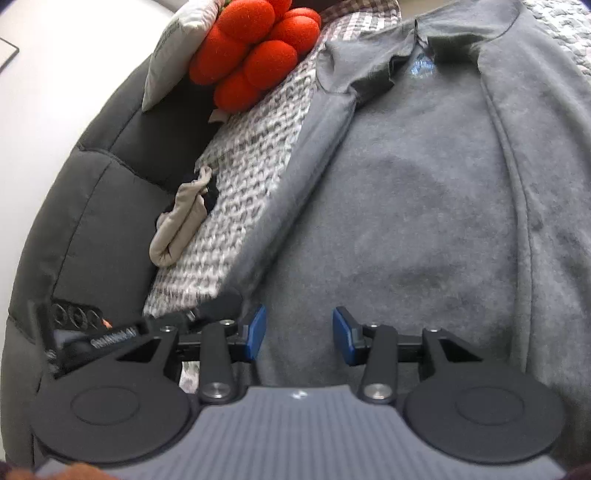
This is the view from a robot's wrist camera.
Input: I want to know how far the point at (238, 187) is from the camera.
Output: Looks like 17.3 inches.
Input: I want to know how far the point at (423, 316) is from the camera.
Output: Looks like 4.9 inches.
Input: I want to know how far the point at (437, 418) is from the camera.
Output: Looks like 1.7 inches.
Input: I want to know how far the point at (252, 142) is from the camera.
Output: Looks like 19.0 inches.
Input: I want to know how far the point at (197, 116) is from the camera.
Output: Looks like 28.2 inches.
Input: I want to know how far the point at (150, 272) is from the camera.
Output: Looks like 23.9 inches.
